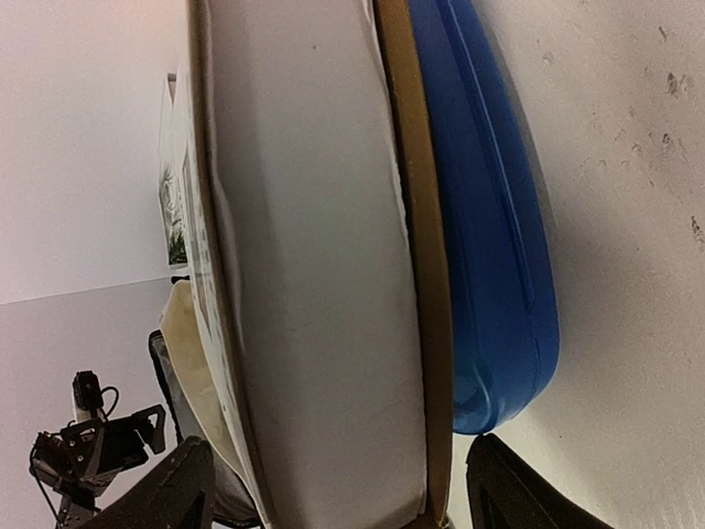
depth at pixel column 424, row 186: 0.067 meters
pixel column 65, row 166 z distance from camera: 0.502 meters
estimated 3D distance, pixel column 304, row 499 to the white book at column 321, row 277: 0.043 meters
larger camera distance the white book at column 321, row 277 or pixel column 61, row 327: Pixel column 61, row 327
camera range to pixel column 599, row 56: 0.071 meters
pixel column 631, row 40 range from camera: 0.062 meters
camera range to pixel column 304, row 499: 0.062 meters
